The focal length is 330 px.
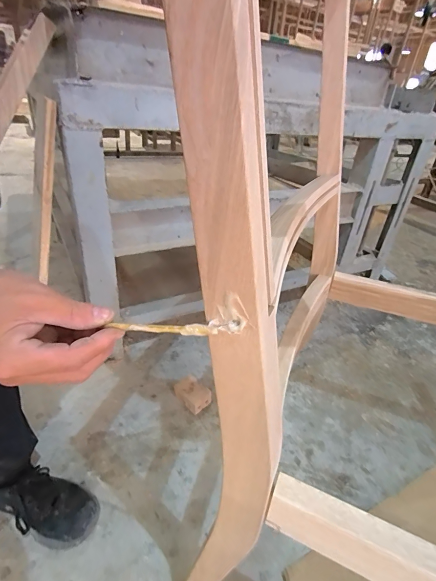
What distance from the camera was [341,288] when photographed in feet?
2.224

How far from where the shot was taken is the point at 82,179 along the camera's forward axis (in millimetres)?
685

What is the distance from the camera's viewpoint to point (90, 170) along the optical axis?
0.682 m

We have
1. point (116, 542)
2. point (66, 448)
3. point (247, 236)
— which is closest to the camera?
point (247, 236)

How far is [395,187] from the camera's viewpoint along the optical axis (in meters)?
1.274

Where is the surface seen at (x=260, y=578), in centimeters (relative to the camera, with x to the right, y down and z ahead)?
(7.5, 51.1, 58.1)

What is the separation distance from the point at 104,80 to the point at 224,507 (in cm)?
75.4

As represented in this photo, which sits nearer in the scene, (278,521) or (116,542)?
(278,521)

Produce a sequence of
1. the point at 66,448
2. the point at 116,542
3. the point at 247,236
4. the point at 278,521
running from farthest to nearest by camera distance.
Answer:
the point at 66,448 → the point at 116,542 → the point at 278,521 → the point at 247,236

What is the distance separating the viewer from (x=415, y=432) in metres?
0.860

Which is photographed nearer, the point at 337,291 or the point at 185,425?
the point at 337,291

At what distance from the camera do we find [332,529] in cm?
27.7

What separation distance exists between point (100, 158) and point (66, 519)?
0.701 metres

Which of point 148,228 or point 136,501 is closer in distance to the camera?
point 136,501

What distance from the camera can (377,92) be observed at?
1.041 m

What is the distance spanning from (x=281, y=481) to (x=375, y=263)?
1.320 m

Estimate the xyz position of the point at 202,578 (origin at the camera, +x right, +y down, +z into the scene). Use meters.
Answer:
(-0.021, 0.389, 0.442)

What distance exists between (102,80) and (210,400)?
77.2 cm

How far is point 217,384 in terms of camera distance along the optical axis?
24.4cm

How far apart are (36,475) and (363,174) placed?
1.268 metres

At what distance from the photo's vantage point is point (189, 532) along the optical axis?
0.631 m

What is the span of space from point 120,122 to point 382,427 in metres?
0.982

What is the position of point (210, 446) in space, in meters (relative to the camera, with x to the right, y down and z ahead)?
(-0.017, 0.369, 0.774)
